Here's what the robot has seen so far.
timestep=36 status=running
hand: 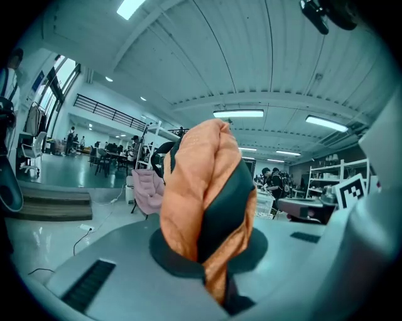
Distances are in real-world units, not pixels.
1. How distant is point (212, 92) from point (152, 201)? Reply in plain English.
Approximately 2.59 m.
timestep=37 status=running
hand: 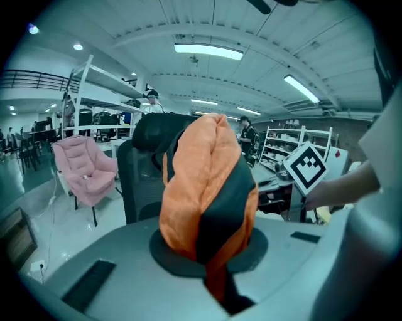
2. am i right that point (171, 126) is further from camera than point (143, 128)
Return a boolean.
True
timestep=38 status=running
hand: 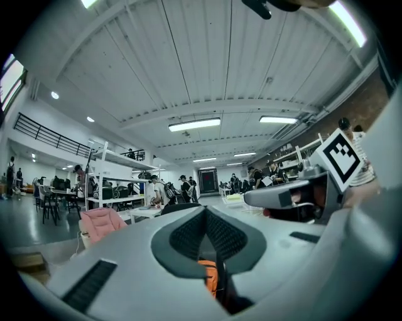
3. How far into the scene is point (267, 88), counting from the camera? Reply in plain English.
It's about 1.47 m away.
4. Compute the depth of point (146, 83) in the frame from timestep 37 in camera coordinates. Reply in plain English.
It's about 2.42 m away.
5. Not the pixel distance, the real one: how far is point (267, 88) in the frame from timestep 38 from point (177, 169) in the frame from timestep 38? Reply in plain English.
I'd say 4.83 m.
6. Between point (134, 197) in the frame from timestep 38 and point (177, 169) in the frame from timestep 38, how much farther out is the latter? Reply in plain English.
About 3.16 m further away.
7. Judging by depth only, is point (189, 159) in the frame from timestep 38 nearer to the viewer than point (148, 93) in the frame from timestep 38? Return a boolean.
False
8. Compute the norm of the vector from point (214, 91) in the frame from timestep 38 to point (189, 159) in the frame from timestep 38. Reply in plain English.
Somewhere around 3.53 m.
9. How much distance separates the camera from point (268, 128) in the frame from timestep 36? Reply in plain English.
Close to 2.85 m.
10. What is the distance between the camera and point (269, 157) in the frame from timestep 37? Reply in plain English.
The camera is 3.71 m from point (269, 157) in the frame from timestep 37.
